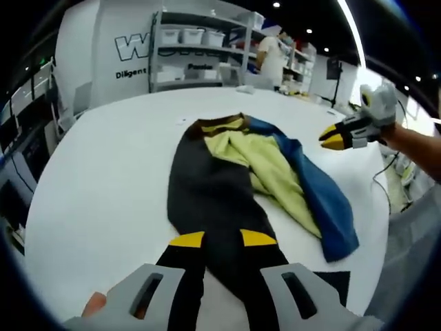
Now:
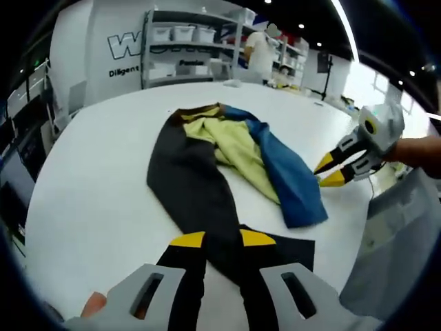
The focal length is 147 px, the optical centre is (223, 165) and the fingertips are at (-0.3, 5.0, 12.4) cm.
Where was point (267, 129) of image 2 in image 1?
[300, 149]
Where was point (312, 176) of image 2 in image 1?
[348, 205]
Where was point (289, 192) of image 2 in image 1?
[331, 226]
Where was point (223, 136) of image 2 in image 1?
[255, 157]
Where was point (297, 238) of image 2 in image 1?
[335, 271]
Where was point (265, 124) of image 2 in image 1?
[297, 142]
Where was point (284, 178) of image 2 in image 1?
[326, 210]
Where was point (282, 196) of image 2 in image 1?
[323, 230]
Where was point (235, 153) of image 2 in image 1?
[272, 180]
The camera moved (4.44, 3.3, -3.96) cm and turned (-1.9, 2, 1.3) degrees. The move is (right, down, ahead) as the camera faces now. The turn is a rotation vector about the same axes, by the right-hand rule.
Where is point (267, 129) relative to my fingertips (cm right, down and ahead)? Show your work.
Same point in image 1: (300, 149)
Lens distortion: too large to triangulate
Depth by eye ≈ 29.5 cm
Right of the camera ≈ 9.2 cm
Down from the camera ≈ -7.6 cm
Offset = (right, down, depth) − fingertips = (9.2, -7.6, 29.5) − (-0.3, 5.0, 12.4) = (9.5, -12.6, 17.1) cm
Between the fingers? no
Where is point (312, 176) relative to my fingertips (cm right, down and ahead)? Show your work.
Same point in image 1: (348, 205)
Lens distortion: too large to triangulate
Depth by eye ≈ 21.0 cm
Right of the camera ≈ 14.7 cm
Down from the camera ≈ 1.8 cm
Offset = (right, down, depth) − fingertips = (14.7, 1.8, 21.0) − (-0.3, 5.0, 12.4) = (15.0, -3.2, 8.6) cm
Between the fingers? no
